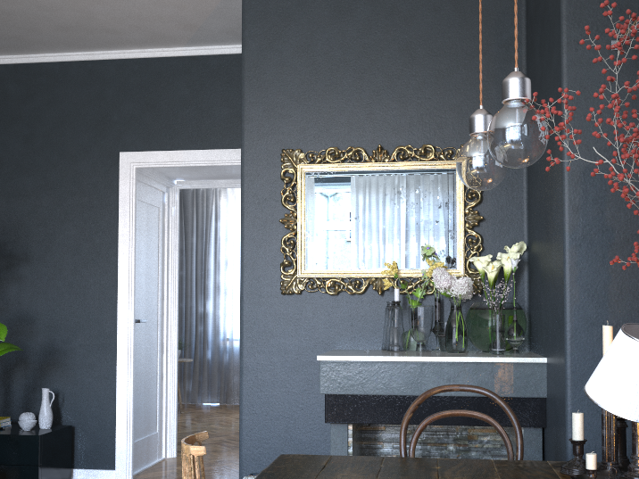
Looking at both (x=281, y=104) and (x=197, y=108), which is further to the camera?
(x=197, y=108)

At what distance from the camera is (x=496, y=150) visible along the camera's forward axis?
143 centimetres

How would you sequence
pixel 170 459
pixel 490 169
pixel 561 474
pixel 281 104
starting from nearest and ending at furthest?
pixel 490 169 < pixel 561 474 < pixel 281 104 < pixel 170 459

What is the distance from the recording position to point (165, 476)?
5.53 meters

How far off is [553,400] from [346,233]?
1.43m

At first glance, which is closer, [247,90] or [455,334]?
[455,334]

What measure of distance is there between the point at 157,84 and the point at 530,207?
2.89 meters

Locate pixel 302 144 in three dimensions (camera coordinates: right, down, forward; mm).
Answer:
(-88, -506, 4231)

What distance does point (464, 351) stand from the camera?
372 cm

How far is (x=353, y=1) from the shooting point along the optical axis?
4.26 metres

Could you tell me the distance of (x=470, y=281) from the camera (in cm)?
389

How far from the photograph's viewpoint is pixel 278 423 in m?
4.11

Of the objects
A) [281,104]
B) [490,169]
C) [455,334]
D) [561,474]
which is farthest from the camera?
[281,104]

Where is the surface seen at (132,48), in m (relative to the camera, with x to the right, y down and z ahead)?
(-1.30, -1.33, 5.59)

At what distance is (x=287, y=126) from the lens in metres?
4.25

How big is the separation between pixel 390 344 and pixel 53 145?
10.2ft

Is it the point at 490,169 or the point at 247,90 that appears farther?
the point at 247,90

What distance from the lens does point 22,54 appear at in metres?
5.73

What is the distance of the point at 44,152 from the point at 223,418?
3990 mm

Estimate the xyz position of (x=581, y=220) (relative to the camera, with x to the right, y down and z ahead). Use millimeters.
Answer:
(966, -69, 2922)

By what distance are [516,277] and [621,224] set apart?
114cm

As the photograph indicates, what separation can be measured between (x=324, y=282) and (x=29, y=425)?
2.35 meters

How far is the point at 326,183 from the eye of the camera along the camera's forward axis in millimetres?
4174
